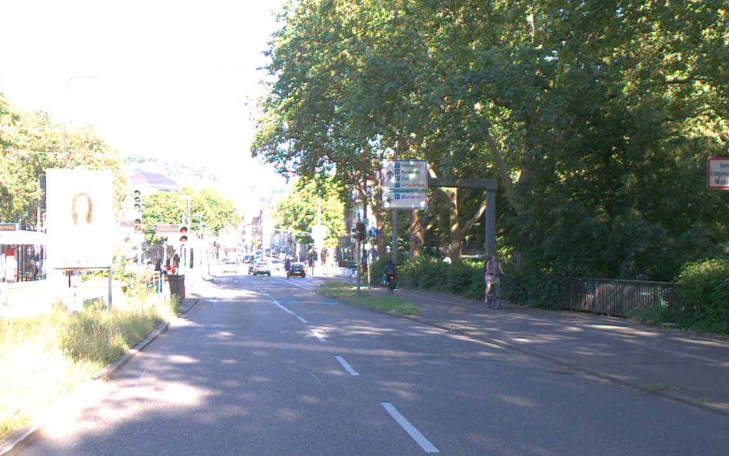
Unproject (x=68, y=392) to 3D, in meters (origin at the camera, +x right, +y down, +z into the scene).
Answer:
(-3.21, 1.70, 10.94)

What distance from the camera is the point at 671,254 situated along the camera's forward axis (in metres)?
30.0

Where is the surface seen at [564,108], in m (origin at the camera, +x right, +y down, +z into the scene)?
(6.02, -3.44, 31.88)

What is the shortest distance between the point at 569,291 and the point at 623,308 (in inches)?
169

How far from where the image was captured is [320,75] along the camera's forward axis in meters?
47.6

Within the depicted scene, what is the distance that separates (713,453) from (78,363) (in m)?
7.66

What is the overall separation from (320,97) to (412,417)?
45555mm

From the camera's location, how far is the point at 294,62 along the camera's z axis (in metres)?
48.8

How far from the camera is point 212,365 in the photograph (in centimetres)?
1517

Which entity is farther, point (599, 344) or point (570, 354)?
point (599, 344)

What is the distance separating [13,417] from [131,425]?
1.20 meters

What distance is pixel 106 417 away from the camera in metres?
10.2

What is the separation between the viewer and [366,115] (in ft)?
106

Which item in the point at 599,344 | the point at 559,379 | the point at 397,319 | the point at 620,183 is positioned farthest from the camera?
the point at 620,183

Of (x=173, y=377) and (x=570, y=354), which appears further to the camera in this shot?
(x=570, y=354)

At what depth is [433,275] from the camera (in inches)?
2039

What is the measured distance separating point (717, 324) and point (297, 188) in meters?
55.0

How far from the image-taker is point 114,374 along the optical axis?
1349 centimetres

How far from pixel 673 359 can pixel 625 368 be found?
1.59 meters

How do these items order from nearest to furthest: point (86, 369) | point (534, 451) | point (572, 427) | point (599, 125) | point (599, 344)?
1. point (534, 451)
2. point (572, 427)
3. point (86, 369)
4. point (599, 344)
5. point (599, 125)

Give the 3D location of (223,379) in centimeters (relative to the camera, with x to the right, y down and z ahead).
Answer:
(-186, 190, 1345)

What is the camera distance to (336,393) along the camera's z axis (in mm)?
12122

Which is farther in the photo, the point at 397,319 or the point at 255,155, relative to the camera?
the point at 255,155
